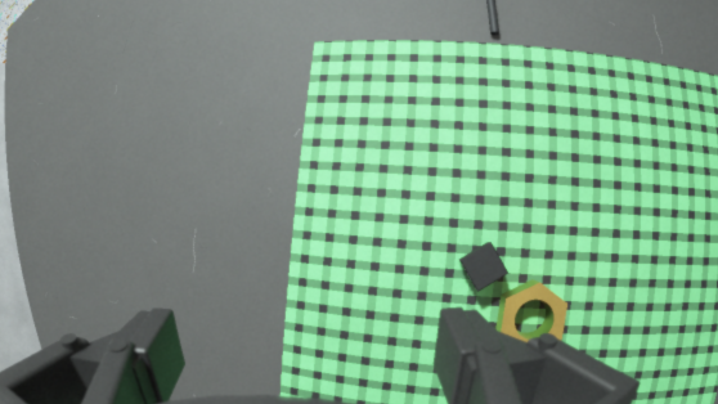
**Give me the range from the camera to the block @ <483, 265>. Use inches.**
8.8 inches

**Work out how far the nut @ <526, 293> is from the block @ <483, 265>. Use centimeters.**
3.1 centimeters

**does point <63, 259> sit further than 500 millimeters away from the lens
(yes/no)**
no

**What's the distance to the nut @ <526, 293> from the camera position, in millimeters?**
217 millimeters

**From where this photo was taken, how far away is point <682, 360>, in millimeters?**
205 millimeters

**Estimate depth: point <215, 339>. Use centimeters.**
27.7 centimeters

